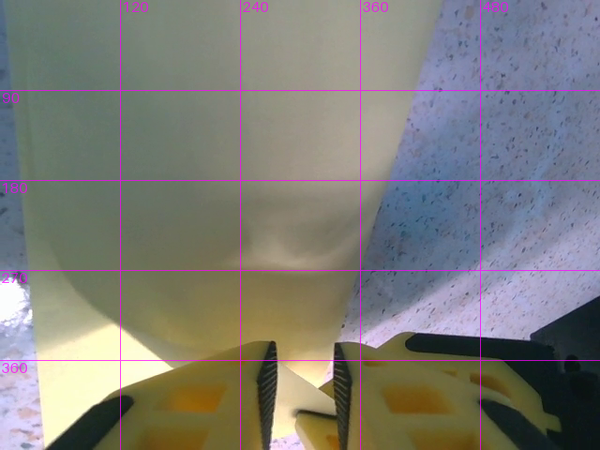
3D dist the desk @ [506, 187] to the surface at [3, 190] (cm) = 18.6
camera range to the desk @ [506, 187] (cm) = 17.1
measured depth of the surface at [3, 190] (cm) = 7.3
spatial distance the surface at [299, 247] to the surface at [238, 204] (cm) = 2.8
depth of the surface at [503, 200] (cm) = 17.4
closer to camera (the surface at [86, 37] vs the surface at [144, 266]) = surface at [86, 37]
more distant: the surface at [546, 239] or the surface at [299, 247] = surface at [546, 239]
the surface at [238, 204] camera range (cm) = 10.2
